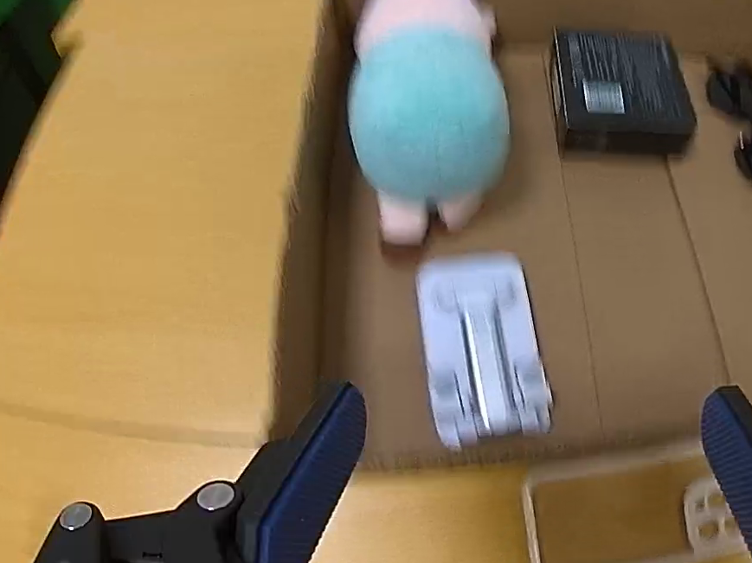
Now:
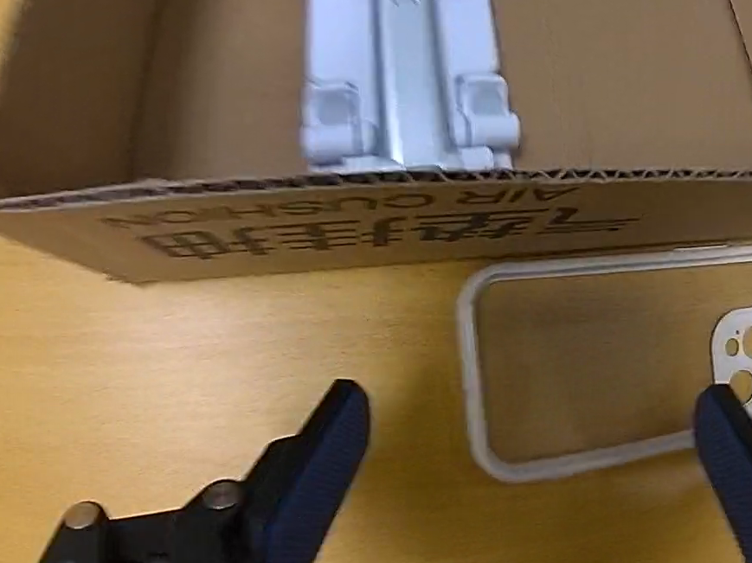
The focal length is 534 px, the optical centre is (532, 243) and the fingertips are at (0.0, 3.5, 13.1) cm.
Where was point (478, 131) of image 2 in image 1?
[528, 397]
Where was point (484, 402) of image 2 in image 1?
[539, 543]
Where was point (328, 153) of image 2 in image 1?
[445, 414]
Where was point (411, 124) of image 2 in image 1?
[490, 396]
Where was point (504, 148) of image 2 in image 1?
[544, 408]
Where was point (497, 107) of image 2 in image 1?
[538, 382]
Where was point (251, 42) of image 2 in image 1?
[387, 340]
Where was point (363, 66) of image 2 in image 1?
[459, 360]
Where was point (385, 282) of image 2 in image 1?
[473, 480]
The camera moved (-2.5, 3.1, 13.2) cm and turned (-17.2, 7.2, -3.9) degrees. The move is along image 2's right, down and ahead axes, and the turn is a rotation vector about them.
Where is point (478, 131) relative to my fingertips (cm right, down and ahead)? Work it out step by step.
In image 1: (528, 397)
Lens distortion: too large to triangulate
Estimated depth ≈ 16.0 cm
Right of the camera = (x - centre x) · depth / focal length = (478 - 532) · 16.0 / 534 = -1.6 cm
Down from the camera = (y - centre y) · depth / focal length = (131 - 243) · 16.0 / 534 = -3.4 cm
Offset = (right, down, depth) - fingertips = (-1.6, -3.4, 16.0) - (0.0, 3.5, 13.1) = (-1.6, -6.9, 2.9) cm
Would closing now pinch that exact spot? no
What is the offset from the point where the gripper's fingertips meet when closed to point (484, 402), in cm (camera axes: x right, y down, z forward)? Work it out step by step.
In image 1: (539, 543)
Lens distortion: too large to triangulate
Estimated depth ≈ 17.1 cm
Right of the camera ≈ -1.6 cm
Down from the camera ≈ 5.3 cm
Offset = (right, down, depth) - fingertips = (-1.6, 5.3, 17.1) - (0.0, 3.5, 13.1) = (-1.6, 1.8, 4.0) cm
Would closing now pinch that exact spot? no
